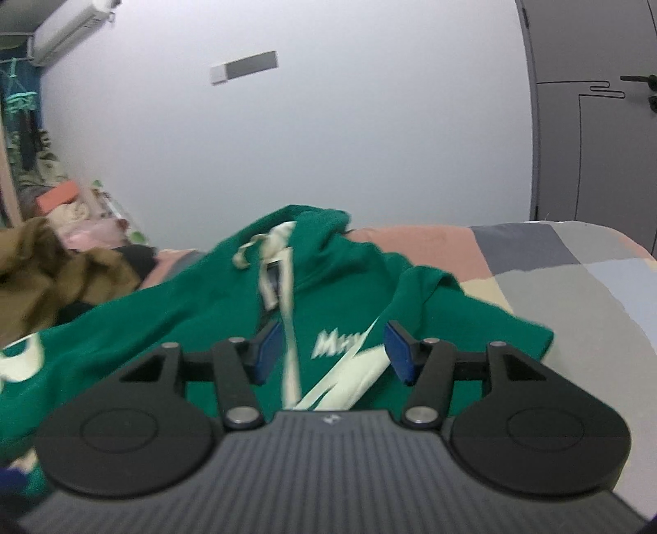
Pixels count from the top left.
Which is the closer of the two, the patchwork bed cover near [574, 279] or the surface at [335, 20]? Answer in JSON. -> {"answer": "patchwork bed cover near [574, 279]"}
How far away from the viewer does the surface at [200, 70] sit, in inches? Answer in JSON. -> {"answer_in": 48.2}
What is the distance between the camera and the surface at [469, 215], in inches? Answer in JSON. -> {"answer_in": 59.7}
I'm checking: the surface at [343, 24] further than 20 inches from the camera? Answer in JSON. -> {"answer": true}
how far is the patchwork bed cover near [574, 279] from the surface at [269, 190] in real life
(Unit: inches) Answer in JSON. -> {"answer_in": 54.5}
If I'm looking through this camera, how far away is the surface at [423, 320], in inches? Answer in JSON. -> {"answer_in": 11.2}
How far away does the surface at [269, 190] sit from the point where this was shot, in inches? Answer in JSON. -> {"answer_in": 58.8}
